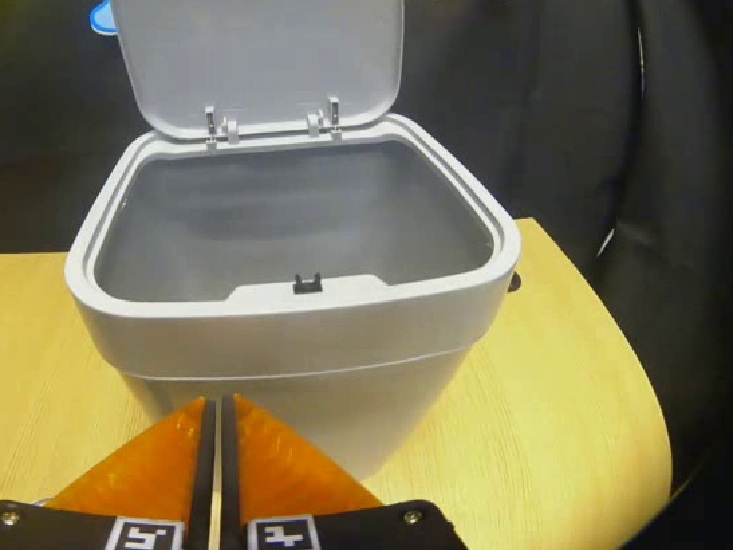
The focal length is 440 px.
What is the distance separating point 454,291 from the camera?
0.502 ft

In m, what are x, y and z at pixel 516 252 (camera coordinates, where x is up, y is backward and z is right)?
(0.008, -0.171, 0.064)

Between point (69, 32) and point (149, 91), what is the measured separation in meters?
0.296

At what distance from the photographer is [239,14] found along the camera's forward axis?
0.676 ft

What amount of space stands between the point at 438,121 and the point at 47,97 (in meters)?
0.541

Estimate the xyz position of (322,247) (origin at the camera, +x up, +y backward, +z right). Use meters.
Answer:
(0.026, -0.355, -0.037)

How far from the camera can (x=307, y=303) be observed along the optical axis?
0.466ft

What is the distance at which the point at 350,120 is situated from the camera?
0.927 ft

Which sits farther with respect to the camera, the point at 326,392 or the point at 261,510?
the point at 326,392

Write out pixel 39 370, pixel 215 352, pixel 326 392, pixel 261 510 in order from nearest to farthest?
pixel 261 510
pixel 215 352
pixel 326 392
pixel 39 370

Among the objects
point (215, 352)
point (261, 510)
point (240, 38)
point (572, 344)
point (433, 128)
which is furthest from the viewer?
point (433, 128)

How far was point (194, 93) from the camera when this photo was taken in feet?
0.792

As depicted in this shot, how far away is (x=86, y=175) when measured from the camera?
469 mm

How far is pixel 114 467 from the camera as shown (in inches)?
3.49

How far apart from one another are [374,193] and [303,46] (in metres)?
0.133

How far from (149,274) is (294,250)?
129 mm

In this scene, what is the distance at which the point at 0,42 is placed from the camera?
30.5 centimetres

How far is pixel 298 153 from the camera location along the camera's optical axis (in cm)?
28.0

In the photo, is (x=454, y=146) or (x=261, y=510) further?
(x=454, y=146)

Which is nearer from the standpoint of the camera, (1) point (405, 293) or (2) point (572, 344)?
(1) point (405, 293)

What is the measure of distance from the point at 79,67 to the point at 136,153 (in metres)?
0.315

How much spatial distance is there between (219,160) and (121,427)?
297 millimetres

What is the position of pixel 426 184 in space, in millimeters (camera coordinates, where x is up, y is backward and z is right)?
(61, -261, 40)
